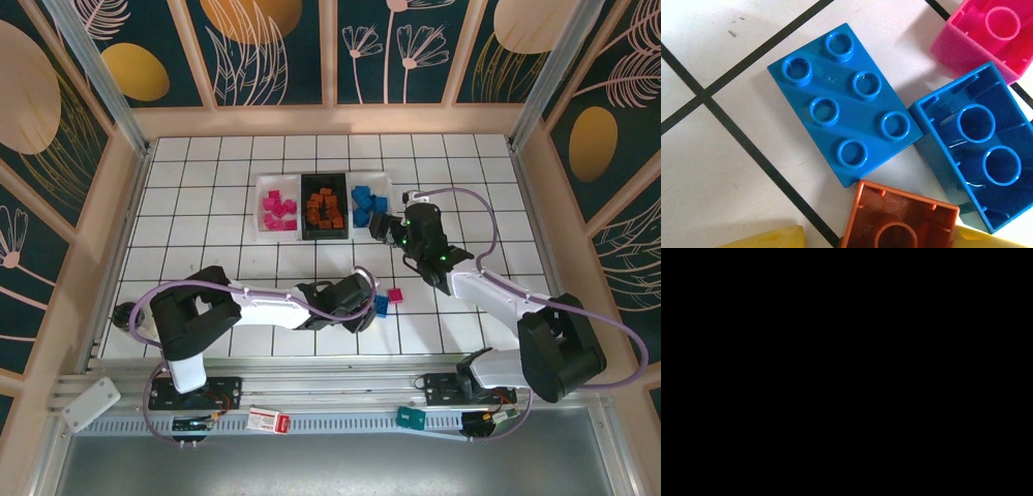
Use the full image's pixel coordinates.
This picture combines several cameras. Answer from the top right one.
Estimate the actual length of the studded blue lego at column 844, row 103. Measure in cm. Answer: 4.7 centimetres
Teleop here, how wide is the studded blue lego at column 844, row 103 so I can set the jaws (cm)? Answer: 3.1 centimetres
How far does the orange lego at column 892, row 241 lie from the point of view of this shot (cm)? Answer: 8.9 centimetres
Tell me how far it is between the studded blue lego at column 844, row 103 and the orange lego at column 892, row 241. Measure in cm. Answer: 5.1 centimetres
